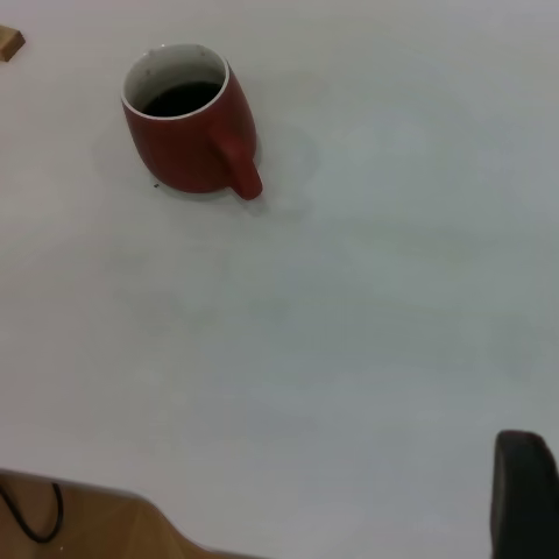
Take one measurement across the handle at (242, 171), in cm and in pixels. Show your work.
Real span ≈ 5.5 cm
Opposite edges: (226, 132), (254, 198)
Span in the image = √((254 - 226)² + (198 - 132)²) = 72 px
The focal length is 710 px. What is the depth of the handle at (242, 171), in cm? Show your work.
Depth = focal length × real span / span in the image = 710 × 5.5 / 72 = 54.2 cm
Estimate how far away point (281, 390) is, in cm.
50.5
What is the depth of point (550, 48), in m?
0.668
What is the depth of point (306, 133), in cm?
62.3
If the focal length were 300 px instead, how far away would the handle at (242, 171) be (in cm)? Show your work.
Depth = focal length × real span / span in the image = 300 × 5.5 / 72 = 22.9 cm
